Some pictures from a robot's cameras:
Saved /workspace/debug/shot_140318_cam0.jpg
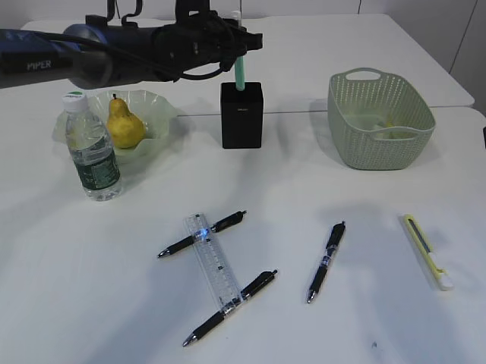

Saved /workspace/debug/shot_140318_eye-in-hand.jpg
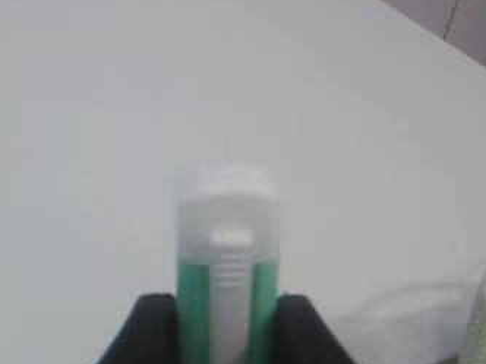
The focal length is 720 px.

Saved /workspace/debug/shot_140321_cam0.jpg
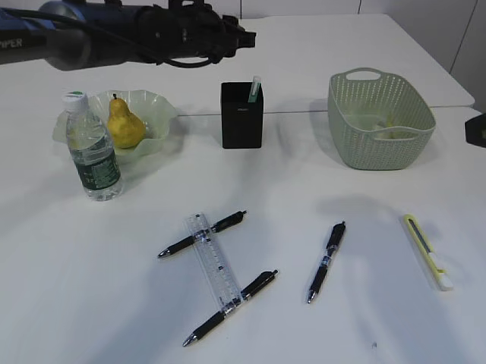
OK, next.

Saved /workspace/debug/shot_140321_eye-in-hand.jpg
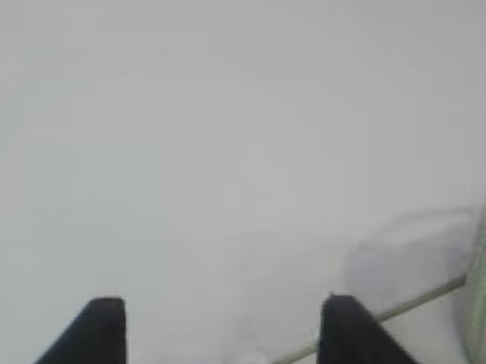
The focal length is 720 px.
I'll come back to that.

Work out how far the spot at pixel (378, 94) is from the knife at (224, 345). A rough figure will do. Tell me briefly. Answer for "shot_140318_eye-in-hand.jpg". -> About 570 millimeters.
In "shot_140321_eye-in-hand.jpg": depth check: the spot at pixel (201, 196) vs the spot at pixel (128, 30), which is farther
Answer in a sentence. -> It would be the spot at pixel (128, 30).
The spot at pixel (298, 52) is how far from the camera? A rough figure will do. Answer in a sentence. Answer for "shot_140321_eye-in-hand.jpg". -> It's about 609 millimeters away.
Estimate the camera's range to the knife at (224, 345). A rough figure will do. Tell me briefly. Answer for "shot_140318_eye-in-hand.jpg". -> Maybe 108 millimeters.
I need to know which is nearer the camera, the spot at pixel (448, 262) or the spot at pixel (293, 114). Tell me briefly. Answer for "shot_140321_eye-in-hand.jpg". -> Should be the spot at pixel (448, 262).
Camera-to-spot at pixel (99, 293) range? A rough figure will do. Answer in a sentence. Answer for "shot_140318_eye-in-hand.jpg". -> The spot at pixel (99, 293) sits about 408 millimeters away.
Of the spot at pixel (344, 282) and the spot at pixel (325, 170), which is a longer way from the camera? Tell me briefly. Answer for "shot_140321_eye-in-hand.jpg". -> Probably the spot at pixel (325, 170).
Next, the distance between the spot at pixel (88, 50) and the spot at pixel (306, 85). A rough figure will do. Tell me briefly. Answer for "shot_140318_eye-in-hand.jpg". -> Just about 199 millimeters.
